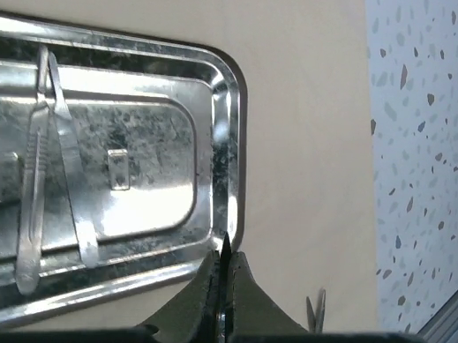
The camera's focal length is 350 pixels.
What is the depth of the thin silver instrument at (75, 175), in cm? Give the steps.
Actual span ~ 12.7 cm
Edge pixels: (53, 53), (92, 267)
Span in the image = sqrt((92 - 53)**2 + (267 - 53)**2) = 218 px
Distance = focal length * actual span / span in the image = 350 * 12.7 / 218 = 20.4 cm
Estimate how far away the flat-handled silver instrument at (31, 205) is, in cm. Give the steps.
Actual span ~ 14.0 cm
Edge pixels: (26, 294), (42, 45)
Span in the image = sqrt((42 - 26)**2 + (294 - 45)**2) = 250 px
Distance = focal length * actual span / span in the image = 350 * 14.0 / 250 = 19.6 cm
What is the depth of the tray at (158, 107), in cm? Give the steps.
Actual span ~ 16.7 cm
Edge pixels: (102, 32), (102, 300)
Span in the image = 300 - 32 = 268 px
Distance = focal length * actual span / span in the image = 350 * 16.7 / 268 = 21.8 cm
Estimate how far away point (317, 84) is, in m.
0.312
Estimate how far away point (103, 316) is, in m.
0.229
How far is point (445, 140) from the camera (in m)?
0.491
